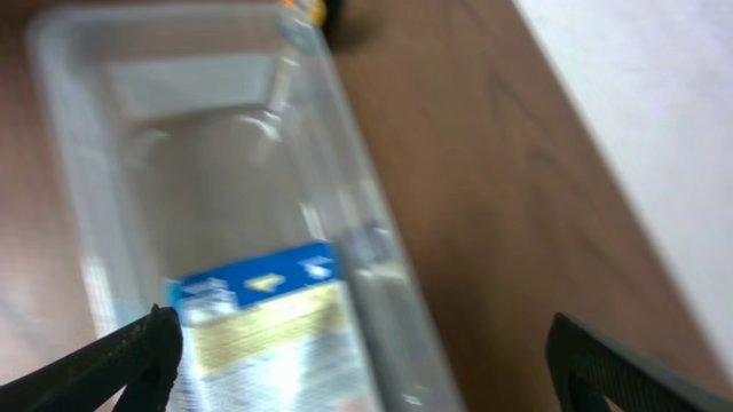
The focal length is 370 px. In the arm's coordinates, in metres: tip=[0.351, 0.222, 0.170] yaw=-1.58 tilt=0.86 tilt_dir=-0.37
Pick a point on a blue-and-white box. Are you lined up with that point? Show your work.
Blue-and-white box: pixel (258, 309)
Where the gripper would land, going straight down: (270, 341)
Offset right in the picture ≈ -0.009 m
Offset up in the picture ≈ 0.018 m
Picture right, in the arm's axes = (cos(yaw), sin(yaw)) = (cos(-1.58), sin(-1.58)) = (-0.009, -1.000)
Picture up, in the arm's axes = (-sin(yaw), cos(yaw)) = (1.000, -0.009)
Move = offset right × picture right + offset up × picture up = -0.009 × (-0.009, -1.000) + 0.018 × (1.000, -0.009) = (0.018, 0.009) m
Target = tip + move = (0.351, 0.222) + (0.018, 0.009) = (0.369, 0.231) m
Length of the move = √(0.018² + 0.009²) = 0.02012 m
Lined up (within 0.02 m)? 0.02012 ≥ 0.02, so no
